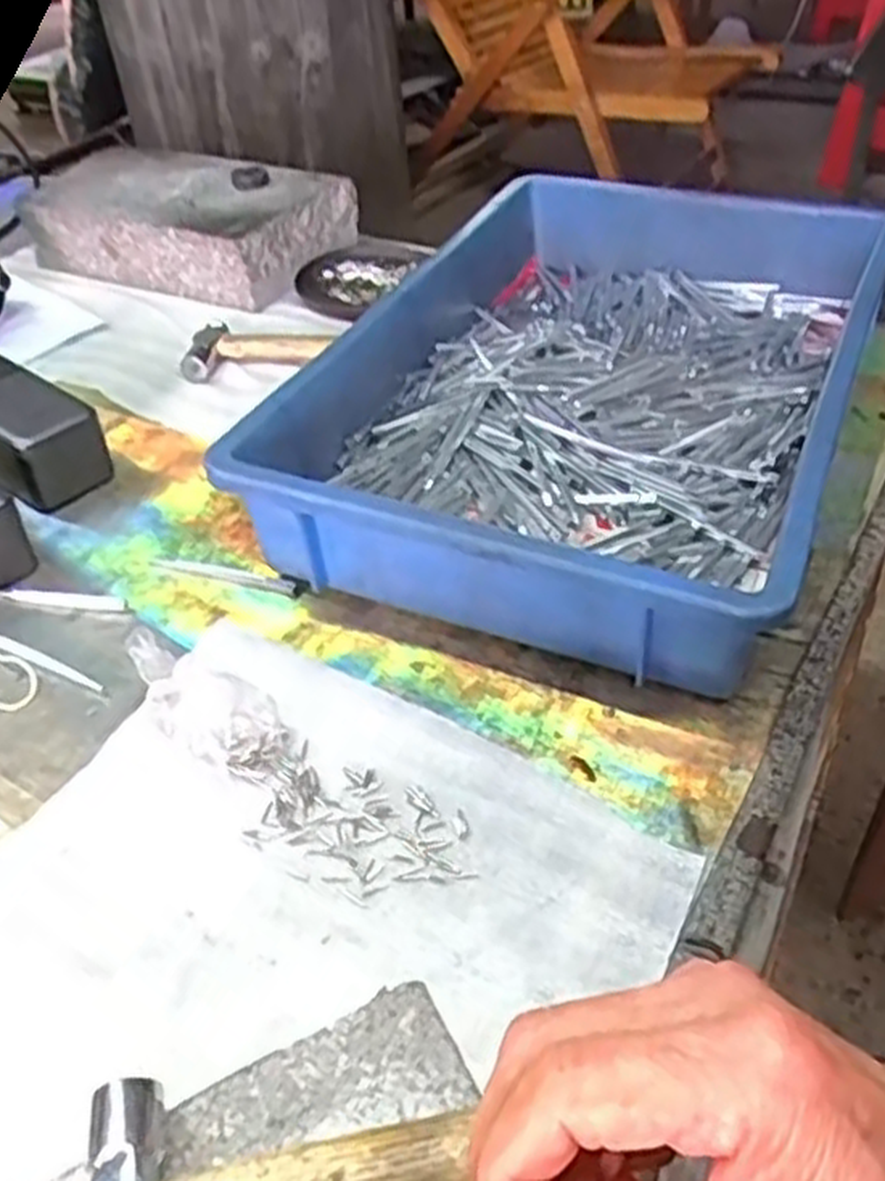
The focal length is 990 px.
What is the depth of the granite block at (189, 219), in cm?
86.8
